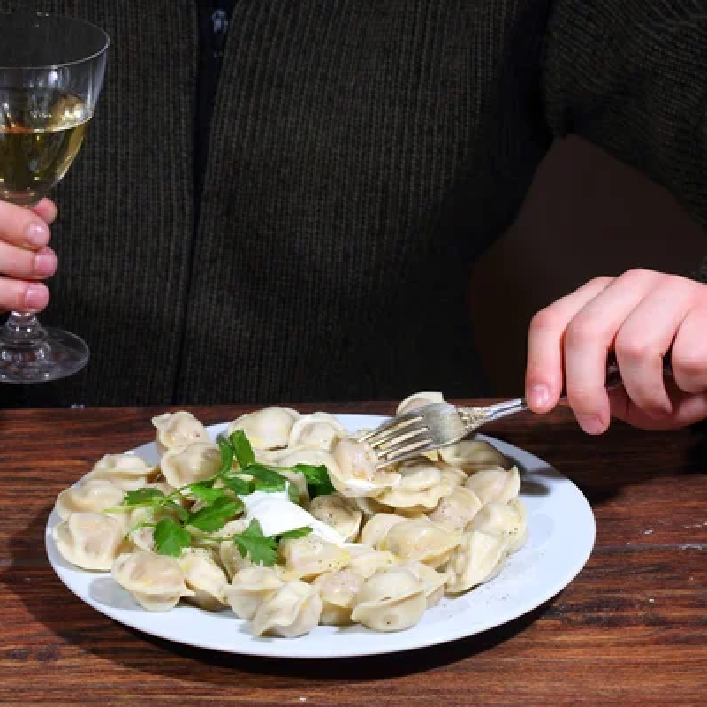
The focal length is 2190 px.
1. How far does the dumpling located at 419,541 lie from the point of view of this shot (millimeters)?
Its depth is about 985 mm.
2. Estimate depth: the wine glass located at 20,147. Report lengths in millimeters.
1148 mm from the camera.
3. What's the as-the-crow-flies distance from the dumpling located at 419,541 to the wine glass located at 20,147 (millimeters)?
~322 mm
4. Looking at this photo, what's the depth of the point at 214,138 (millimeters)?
Close to 1423 mm.
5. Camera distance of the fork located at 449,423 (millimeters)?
The fork located at 449,423 sits about 1079 mm away.
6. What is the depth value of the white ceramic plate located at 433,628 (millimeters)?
Somewhere near 944 mm.
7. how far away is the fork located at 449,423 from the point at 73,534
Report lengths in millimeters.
My estimate is 200 mm.
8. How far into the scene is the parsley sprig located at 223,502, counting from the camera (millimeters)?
Approximately 1001 mm.
